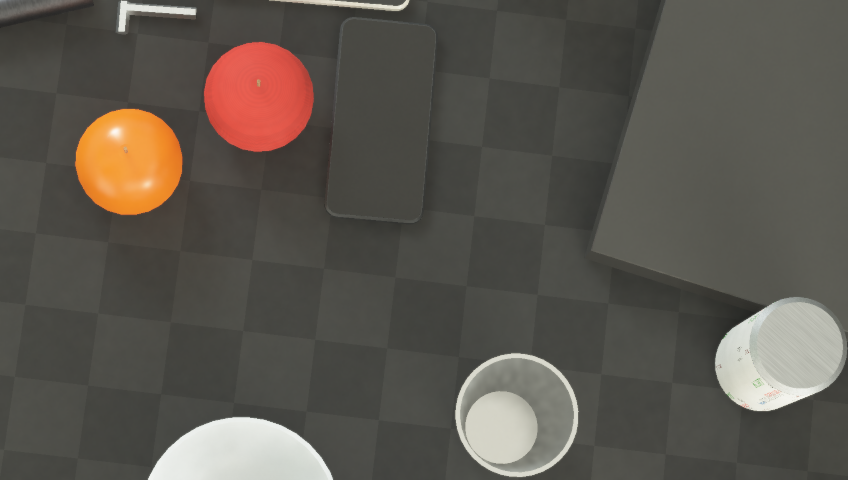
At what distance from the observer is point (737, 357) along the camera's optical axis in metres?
1.481

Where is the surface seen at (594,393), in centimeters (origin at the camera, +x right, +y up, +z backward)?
(12.2, -11.0, -155.0)

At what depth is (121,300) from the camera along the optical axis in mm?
1537

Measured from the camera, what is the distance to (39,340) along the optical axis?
1528mm

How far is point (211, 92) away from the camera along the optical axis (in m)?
1.511

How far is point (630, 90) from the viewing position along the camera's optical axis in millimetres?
1590

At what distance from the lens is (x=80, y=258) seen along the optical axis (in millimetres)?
1540

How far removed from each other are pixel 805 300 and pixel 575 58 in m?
0.266

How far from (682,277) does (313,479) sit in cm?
29.6

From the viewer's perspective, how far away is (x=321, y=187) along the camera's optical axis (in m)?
1.561

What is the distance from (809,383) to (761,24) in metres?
0.283

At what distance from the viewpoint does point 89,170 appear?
149.3cm

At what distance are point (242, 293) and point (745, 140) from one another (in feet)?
1.233

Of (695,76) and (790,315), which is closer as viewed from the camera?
(790,315)

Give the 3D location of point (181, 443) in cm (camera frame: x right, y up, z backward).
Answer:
(-16.5, -13.8, -147.4)

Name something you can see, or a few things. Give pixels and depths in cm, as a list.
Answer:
- hex key (149, 11): 156.6 cm
- cup (516, 415): 153.9 cm

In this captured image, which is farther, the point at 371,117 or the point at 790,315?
the point at 371,117
